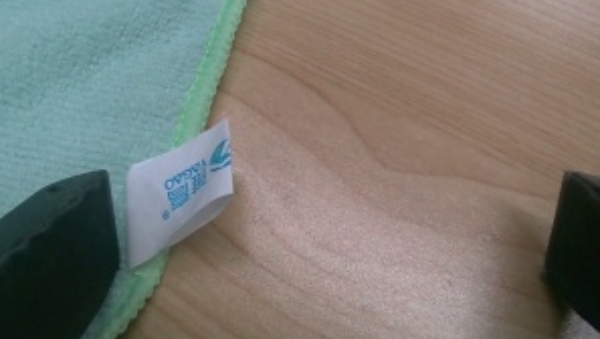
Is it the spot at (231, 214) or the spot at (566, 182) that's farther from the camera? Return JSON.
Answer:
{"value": "spot at (231, 214)"}
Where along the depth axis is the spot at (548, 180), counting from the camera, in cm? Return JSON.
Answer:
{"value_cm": 10.7}
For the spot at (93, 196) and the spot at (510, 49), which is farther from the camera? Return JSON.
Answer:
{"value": "spot at (510, 49)"}
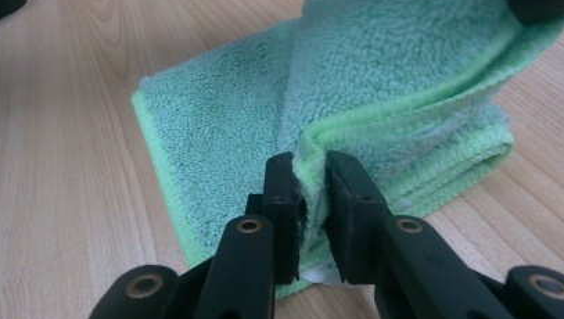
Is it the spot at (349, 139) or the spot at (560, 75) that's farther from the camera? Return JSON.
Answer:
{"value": "spot at (560, 75)"}
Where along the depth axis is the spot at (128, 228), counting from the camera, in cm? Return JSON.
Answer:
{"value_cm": 13.2}
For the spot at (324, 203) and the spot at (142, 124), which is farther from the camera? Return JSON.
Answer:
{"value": "spot at (142, 124)"}
